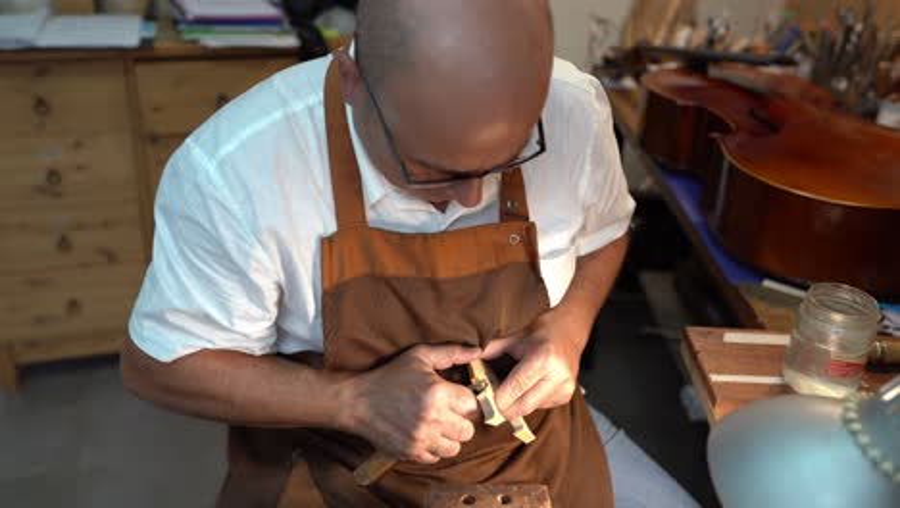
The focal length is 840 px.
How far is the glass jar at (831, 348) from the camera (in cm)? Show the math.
Opposite edges: (847, 284), (815, 395)
Real size ≈ 13.5 cm
Apparent size = sqrt((847 - 815)^2 + (395 - 284)^2) = 116 px
Depth = focal length * real size / apparent size = 840 * 13.5 / 116 = 97.8 cm
